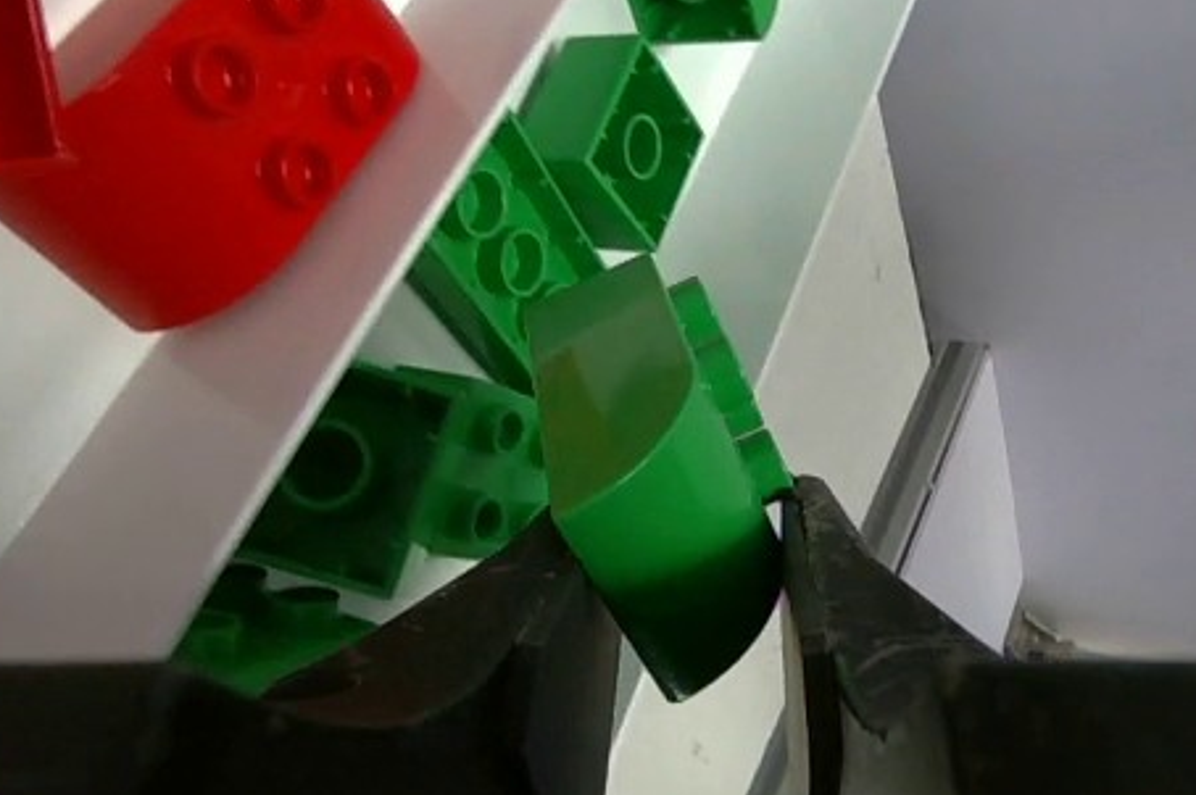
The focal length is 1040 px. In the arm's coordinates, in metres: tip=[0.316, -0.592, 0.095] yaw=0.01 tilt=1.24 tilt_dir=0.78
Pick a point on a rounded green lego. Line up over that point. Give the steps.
Rounded green lego: at (652, 501)
Spot straight below the gripper: (476, 462)
Offset right in the image ≈ -0.037 m, after correcting for the viewing angle (in raw pixels, the point is right of the landing spot)
Offset up in the image ≈ 0.010 m, after correcting for the viewing angle (in raw pixels, the point is below the landing spot)
Image right, in the arm's axes = (cos(yaw), sin(yaw)) = (cos(0.01), sin(0.01)) = (1.000, 0.010)
Image up, in the arm's axes = (-sin(yaw), cos(yaw)) = (-0.010, 1.000)
Move = offset right × image right + offset up × image up = -0.037 × (1.000, 0.010) + 0.010 × (-0.010, 1.000) = (-0.037, 0.010) m
Target = tip + move = (0.316, -0.592) + (-0.037, 0.010) = (0.279, -0.582) m
Distance to move = √((-0.037)² + 0.010²) = 0.038 m
Already lined up (within 0.02 m)? 0.038 ≥ 0.02, so no
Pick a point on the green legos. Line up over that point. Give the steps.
Green legos: at (512, 225)
Spot straight below the gripper: (476, 462)
Offset right in the image ≈ 0.032 m
Offset up in the image ≈ 0.038 m
Image right, in the arm's axes = (cos(yaw), sin(yaw)) = (cos(0.01), sin(0.01)) = (1.000, 0.010)
Image up, in the arm's axes = (-sin(yaw), cos(yaw)) = (-0.010, 1.000)
Move = offset right × image right + offset up × image up = 0.032 × (1.000, 0.010) + 0.038 × (-0.010, 1.000) = (0.032, 0.038) m
Target = tip + move = (0.316, -0.592) + (0.032, 0.038) = (0.348, -0.554) m
Distance to move = √(0.032² + 0.038²) = 0.050 m
Already lined up (within 0.02 m)? 0.050 ≥ 0.02, so no
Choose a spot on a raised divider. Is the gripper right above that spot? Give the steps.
Raised divider: at (380, 185)
Spot straight below the gripper: (476, 462)
Offset right in the image ≈ -0.016 m
Offset up in the image ≈ 0.044 m
Image right, in the arm's axes = (cos(yaw), sin(yaw)) = (cos(0.01), sin(0.01)) = (1.000, 0.010)
Image up, in the arm's axes = (-sin(yaw), cos(yaw)) = (-0.010, 1.000)
Move = offset right × image right + offset up × image up = -0.016 × (1.000, 0.010) + 0.044 × (-0.010, 1.000) = (-0.016, 0.044) m
Target = tip + move = (0.316, -0.592) + (-0.016, 0.044) = (0.300, -0.548) m
Distance to move = √((-0.016)² + 0.044²) = 0.047 m
Lined up (within 0.02 m)? 0.047 ≥ 0.02, so no
